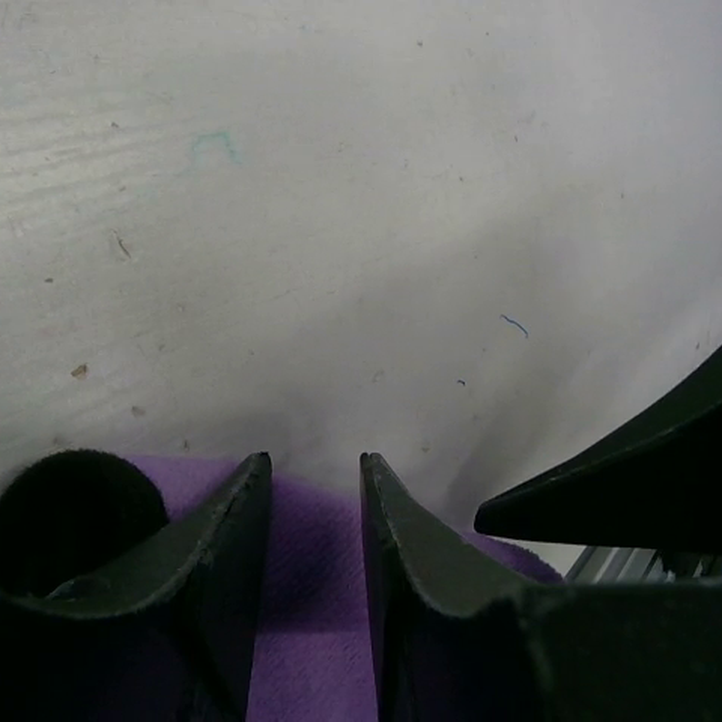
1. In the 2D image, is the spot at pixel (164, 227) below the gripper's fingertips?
No.
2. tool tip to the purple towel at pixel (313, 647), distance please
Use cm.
About 5.5 cm.
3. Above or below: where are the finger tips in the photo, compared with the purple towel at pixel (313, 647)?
Above.
